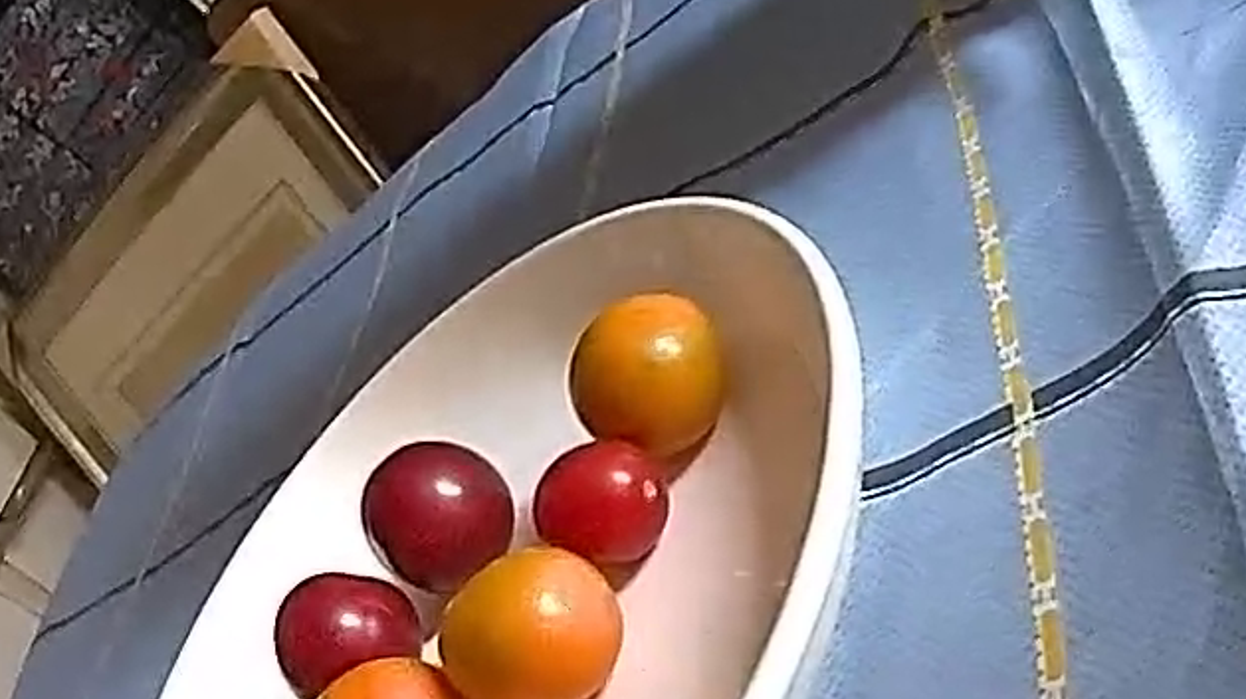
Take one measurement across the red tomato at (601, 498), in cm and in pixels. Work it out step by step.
True size ≈ 2.9 cm
Edge pixels: (544, 473), (663, 526)
Size in pixels = √((663 - 544)² + (526 - 473)²) = 130 px
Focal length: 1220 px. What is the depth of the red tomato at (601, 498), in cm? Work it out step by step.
Depth = focal length × true size / size in pixels = 1220 × 2.9 / 130 = 27.2 cm
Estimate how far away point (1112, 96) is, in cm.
26.8
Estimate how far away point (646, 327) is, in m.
0.27
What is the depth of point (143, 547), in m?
0.59
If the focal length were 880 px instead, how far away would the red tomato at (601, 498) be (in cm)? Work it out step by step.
Depth = focal length × true size / size in pixels = 880 × 2.9 / 130 = 19.6 cm
